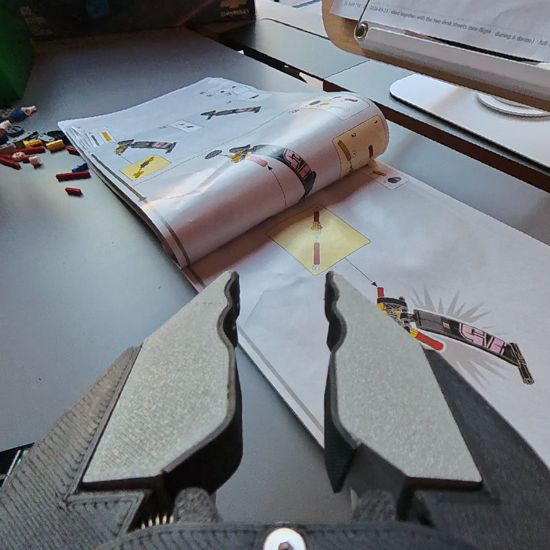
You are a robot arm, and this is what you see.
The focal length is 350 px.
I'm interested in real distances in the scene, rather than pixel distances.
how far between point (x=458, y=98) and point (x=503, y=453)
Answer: 402 millimeters
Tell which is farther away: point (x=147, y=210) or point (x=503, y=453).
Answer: Point (x=147, y=210)
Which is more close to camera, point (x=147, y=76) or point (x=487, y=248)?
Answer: Point (x=487, y=248)
